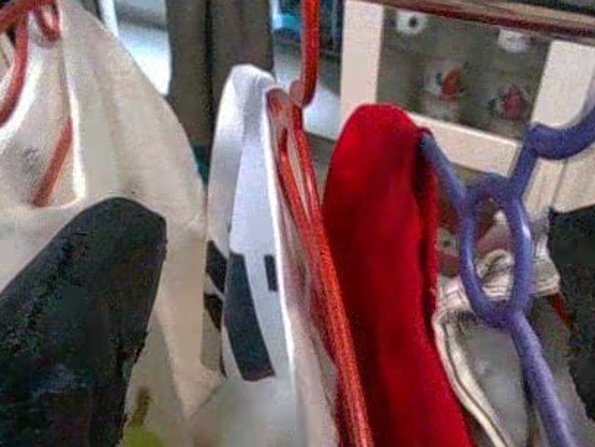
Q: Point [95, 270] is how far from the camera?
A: 7.7 centimetres
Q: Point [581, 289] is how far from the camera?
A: 9.3 centimetres
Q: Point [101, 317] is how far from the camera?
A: 7.6 centimetres
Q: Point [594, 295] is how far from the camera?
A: 8.8 centimetres
